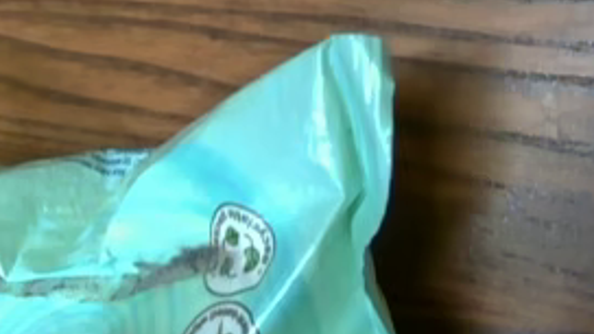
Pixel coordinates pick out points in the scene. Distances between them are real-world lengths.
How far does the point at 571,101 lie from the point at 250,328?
0.192 ft

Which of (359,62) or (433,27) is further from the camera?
(433,27)

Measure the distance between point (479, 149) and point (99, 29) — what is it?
8.7 centimetres

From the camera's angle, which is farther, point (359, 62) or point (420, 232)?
point (420, 232)

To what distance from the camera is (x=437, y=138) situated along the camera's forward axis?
0.119 meters

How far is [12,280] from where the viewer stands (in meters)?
0.125

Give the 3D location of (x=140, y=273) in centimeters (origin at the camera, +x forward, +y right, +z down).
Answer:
(11.0, -2.5, 1.7)

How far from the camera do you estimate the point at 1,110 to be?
172 millimetres

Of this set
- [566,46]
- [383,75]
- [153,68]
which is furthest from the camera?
[153,68]

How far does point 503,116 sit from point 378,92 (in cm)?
3.4

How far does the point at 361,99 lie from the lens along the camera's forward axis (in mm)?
89

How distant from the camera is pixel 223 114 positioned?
0.102m

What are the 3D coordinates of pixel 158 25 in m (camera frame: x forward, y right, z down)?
(0.146, -0.029, -0.030)

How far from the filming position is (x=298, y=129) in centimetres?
9.4

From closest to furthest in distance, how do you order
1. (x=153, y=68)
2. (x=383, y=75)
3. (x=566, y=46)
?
(x=383, y=75) → (x=566, y=46) → (x=153, y=68)

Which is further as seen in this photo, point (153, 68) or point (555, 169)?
point (153, 68)

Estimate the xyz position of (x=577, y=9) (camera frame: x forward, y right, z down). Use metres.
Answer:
(0.107, 0.042, -0.023)

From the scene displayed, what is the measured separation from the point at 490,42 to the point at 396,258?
0.039m

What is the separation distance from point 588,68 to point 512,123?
1.4cm

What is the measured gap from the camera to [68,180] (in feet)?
0.449

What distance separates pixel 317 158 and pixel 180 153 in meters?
0.025

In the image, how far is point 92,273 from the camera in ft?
0.387

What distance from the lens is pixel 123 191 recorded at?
11.7cm
